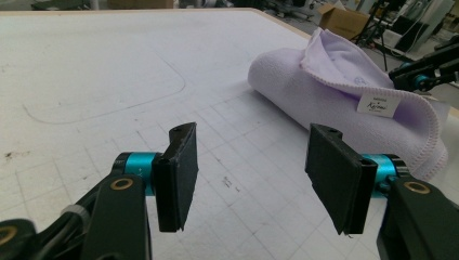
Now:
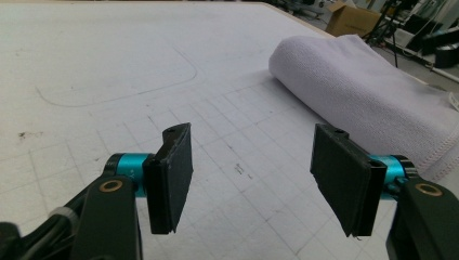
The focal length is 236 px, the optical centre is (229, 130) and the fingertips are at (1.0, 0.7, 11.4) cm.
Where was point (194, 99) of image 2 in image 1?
[182, 111]
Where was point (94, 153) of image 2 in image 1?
[82, 171]
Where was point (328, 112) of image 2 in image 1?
[313, 120]
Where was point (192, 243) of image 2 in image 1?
[180, 259]
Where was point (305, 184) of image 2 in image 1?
[292, 195]
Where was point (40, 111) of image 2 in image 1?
[27, 129]
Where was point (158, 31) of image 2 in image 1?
[147, 42]
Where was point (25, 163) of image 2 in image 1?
[12, 184]
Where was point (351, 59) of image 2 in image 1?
[339, 62]
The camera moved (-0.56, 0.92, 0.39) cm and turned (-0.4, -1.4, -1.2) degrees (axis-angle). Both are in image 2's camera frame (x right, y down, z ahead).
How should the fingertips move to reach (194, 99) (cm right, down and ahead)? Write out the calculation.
In image 1: (182, 111)
Lens distortion: small
Without the rotation = (182, 111) rotated by (0.4, 1.4, 1.2) degrees = (188, 109)
Parallax in y = 109 − 99 = 10 px
Pixels from centre = 109 − 130 = -21 px
Depth = (focal length × move down − pixels from centre × move ahead) / parallax = (236 × 0.92 − (-21) × 0.39) / 10 = (217.12 − (-8.19)) / 10 = 225.31 / 10 = 22.5 cm
Right of the camera = (x − centre x) × depth / focal length = (194 − 229) × 22.5 / 236 = -3.3 cm
Down from the camera = (y − centre y) × depth / focal length = (99 − 130) × 22.5 / 236 = -3.0 cm
From the fingertips = (right, down, depth) − fingertips = (-3.3, -3.0, 22.5) − (1.0, 0.7, 11.4) = (-4.3, -3.7, 11.1) cm
If I closed now, would that point be between the fingertips? no
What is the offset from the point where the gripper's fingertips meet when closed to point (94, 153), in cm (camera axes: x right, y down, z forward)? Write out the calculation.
In image 1: (82, 171)
Lens distortion: small
Without the rotation = (82, 171) rotated by (0.4, 1.4, 1.2) degrees = (89, 166)
Parallax in y = 166 − 153 = 13 px
Pixels from centre = 166 − 130 = 36 px
Depth = (focal length × move down − pixels from centre × move ahead) / parallax = (236 × 0.92 − 36 × 0.39) / 13 = (217.12 − 14.04) / 13 = 203.08 / 13 = 15.6 cm
Right of the camera = (x − centre x) × depth / focal length = (94 − 229) × 15.6 / 236 = -8.9 cm
Down from the camera = (y − centre y) × depth / focal length = (153 − 130) × 15.6 / 236 = 1.5 cm
From the fingertips = (right, down, depth) − fingertips = (-8.9, 1.5, 15.6) − (1.0, 0.7, 11.4) = (-9.9, 0.8, 4.2) cm
If I closed now, would that point be between the fingertips? no
